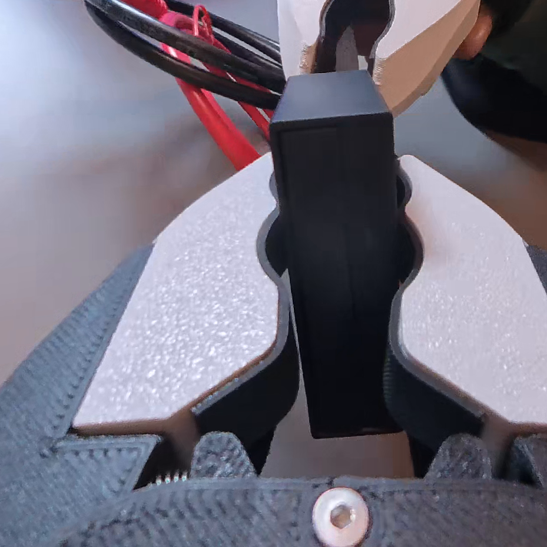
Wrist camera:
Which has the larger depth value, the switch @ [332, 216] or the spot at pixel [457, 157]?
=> spot at pixel [457, 157]
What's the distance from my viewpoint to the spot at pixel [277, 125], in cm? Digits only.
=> 8.8
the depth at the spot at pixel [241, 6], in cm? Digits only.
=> 30.1
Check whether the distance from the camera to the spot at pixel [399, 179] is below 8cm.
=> nope
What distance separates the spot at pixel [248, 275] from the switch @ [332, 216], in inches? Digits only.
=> 0.8
